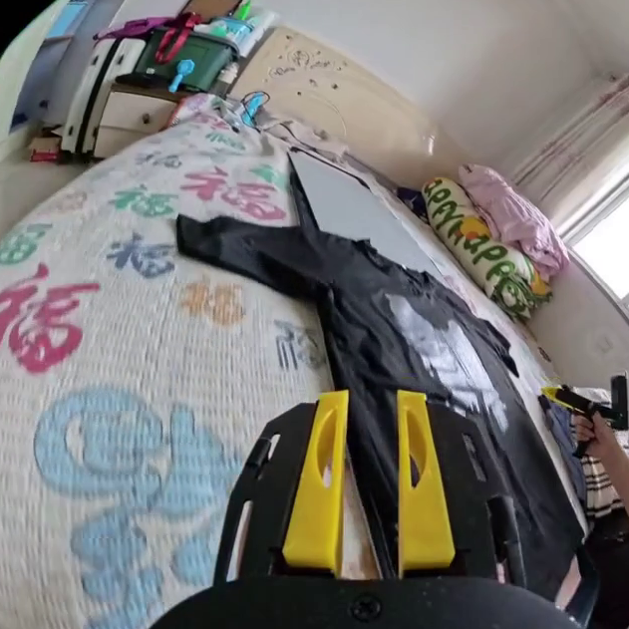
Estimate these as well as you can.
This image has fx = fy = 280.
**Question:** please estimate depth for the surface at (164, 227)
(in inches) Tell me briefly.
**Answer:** Depth: 19.8 in.

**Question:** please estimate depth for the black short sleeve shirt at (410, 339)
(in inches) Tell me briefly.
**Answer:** Depth: 22.7 in.

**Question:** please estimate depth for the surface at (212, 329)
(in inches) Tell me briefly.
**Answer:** Depth: 14.9 in.

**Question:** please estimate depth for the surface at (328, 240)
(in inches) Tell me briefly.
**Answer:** Depth: 28.8 in.

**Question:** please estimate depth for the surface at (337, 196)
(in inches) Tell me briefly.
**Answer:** Depth: 47.0 in.

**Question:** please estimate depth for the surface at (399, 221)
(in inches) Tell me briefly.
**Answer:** Depth: 60.0 in.

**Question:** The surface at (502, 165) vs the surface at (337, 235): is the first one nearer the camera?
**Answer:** no

